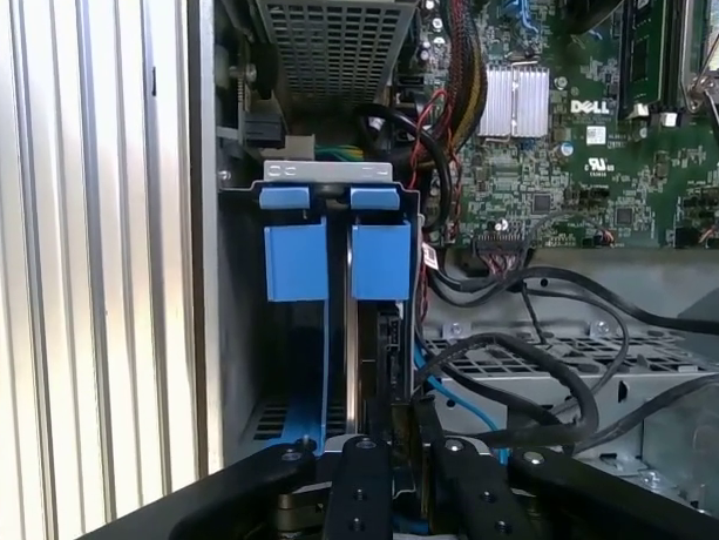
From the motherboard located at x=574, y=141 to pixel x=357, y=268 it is 21.7 cm.
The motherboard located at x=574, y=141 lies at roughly 30.3 cm from the camera.
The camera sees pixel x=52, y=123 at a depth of 30.0 cm.
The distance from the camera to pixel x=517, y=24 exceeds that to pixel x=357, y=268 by 13.2 cm.
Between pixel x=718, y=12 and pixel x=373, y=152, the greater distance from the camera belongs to pixel x=718, y=12.
